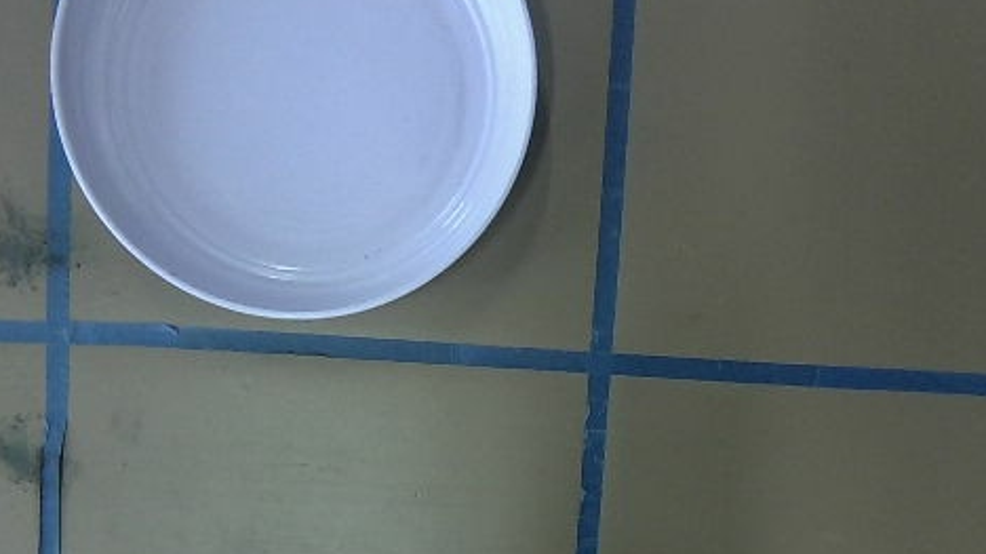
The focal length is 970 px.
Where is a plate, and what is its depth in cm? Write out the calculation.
Position in the image: (296, 87)
Endpoints: (55, 112), (531, 112)
Apparent span = 531 - 55 = 476 px
Physical span ≈ 19.4 cm
Distance from the camera = focal length * physical span / apparent span = 970 * 19.4 / 476 = 39.5 cm
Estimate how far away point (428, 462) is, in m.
0.44
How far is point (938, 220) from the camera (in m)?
0.43
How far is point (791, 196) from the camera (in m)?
0.43
